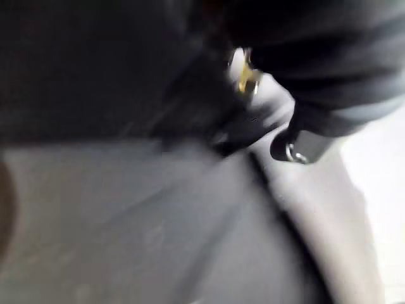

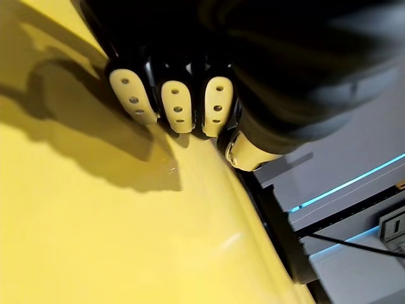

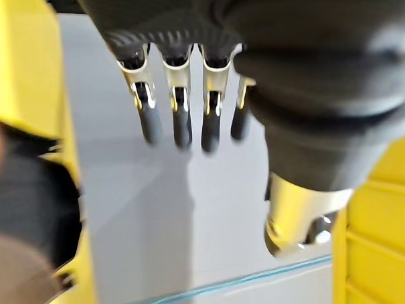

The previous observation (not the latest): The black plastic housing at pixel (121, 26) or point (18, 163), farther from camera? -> The black plastic housing at pixel (121, 26)
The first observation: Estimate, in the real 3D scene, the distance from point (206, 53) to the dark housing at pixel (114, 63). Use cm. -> 3.3cm
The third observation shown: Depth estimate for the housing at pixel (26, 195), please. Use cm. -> 19.2cm
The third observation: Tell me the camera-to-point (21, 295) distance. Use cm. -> 16.2cm
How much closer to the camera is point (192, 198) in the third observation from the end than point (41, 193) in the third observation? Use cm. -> 12.5cm
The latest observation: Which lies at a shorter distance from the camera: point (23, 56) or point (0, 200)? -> Point (0, 200)
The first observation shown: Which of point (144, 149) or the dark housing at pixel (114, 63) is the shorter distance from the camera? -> The dark housing at pixel (114, 63)
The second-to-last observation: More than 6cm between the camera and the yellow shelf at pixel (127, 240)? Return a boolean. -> True
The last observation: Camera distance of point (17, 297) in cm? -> 15.8cm
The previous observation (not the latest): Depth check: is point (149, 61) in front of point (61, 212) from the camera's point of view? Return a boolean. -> False
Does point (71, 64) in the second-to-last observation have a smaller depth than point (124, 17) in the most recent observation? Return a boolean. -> False
